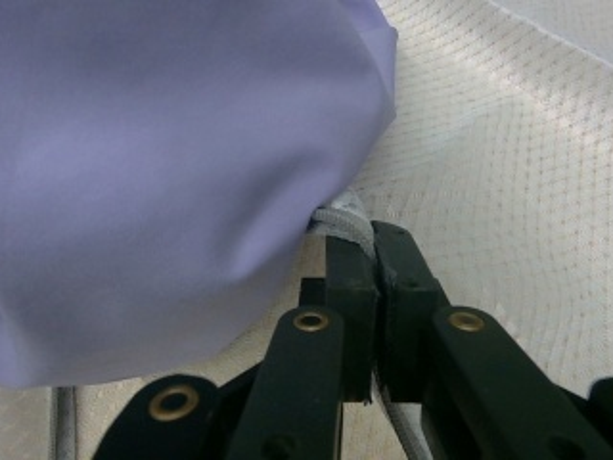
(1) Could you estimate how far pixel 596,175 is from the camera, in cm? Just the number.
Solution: 19.8
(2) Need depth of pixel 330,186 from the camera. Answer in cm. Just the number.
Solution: 11.4
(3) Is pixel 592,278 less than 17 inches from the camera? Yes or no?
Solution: yes
